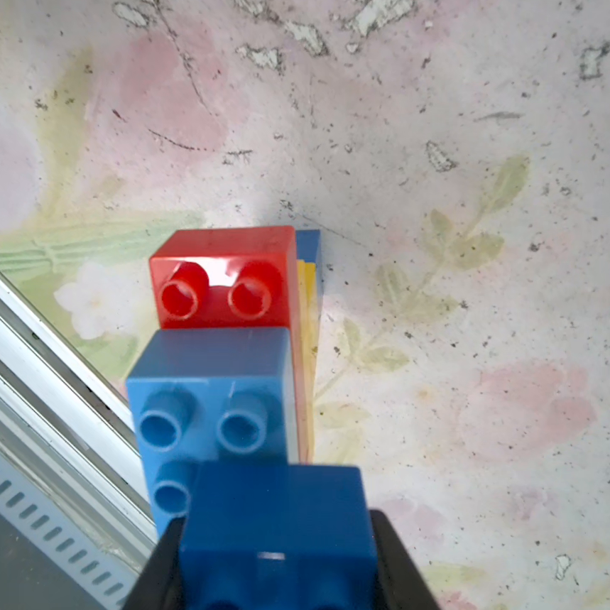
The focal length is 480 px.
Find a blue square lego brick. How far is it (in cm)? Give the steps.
Pixel: (278, 540)
Endpoints: (184, 583), (373, 583)
Size in the image = 373 − 184 = 189 px
True size ≈ 3.1 cm
Distance from the camera = focal length × true size ÷ size in the image = 480 × 3.1 ÷ 189 = 7.9 cm
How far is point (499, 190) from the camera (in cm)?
20.4
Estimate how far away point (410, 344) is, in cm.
23.5
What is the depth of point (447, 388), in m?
0.24
